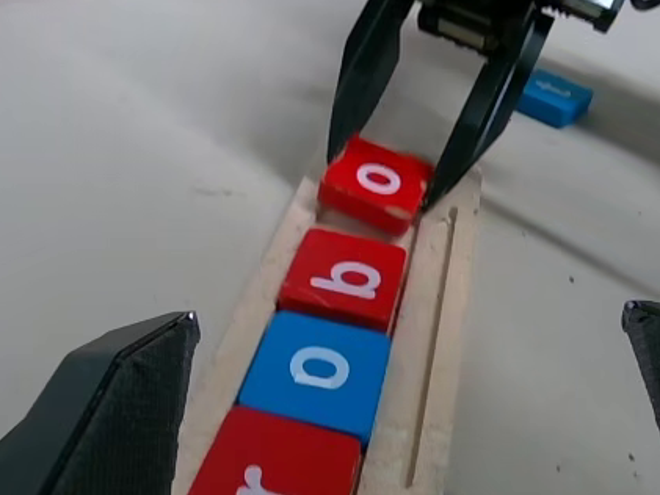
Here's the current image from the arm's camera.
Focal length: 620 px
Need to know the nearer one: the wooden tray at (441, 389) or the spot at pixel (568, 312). wooden tray at (441, 389)
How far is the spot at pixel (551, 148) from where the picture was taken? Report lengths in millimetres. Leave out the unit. 261
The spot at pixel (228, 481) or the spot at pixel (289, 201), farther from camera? spot at pixel (289, 201)
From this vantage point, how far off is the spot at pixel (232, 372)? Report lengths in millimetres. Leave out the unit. 155
